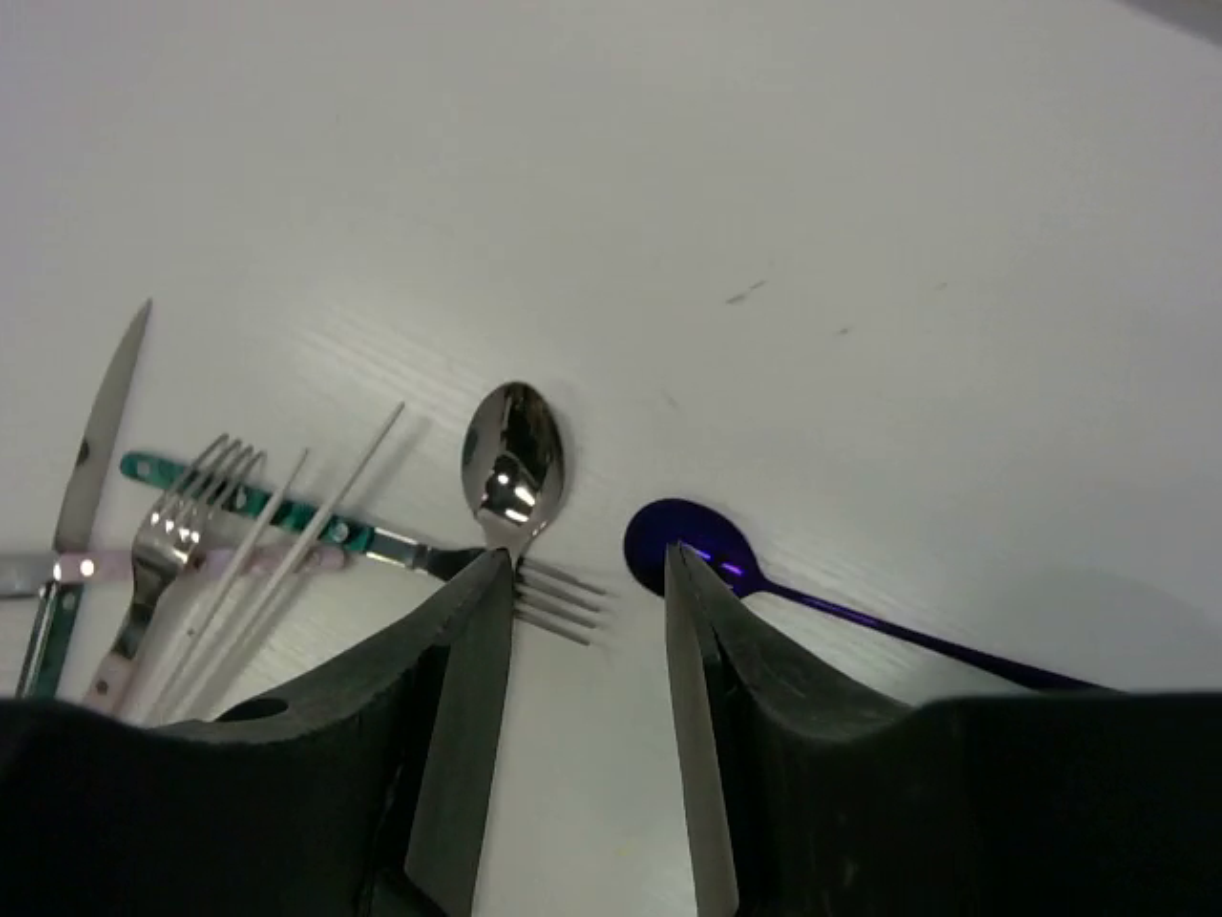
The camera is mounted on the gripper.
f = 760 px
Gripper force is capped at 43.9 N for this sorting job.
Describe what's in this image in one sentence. Assorted cutlery and a pair of thin white sticks lie on a white surface, with a dark two-fingered gripper reaching in from the bottom.
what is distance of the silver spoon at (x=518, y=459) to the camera Approximately 28.7 cm
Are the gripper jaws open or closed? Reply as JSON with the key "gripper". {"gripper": "open"}
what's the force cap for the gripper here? 43.9 N
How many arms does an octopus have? eight
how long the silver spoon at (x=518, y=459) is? Approximately 6.9 cm
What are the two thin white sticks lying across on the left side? the green and pink handles
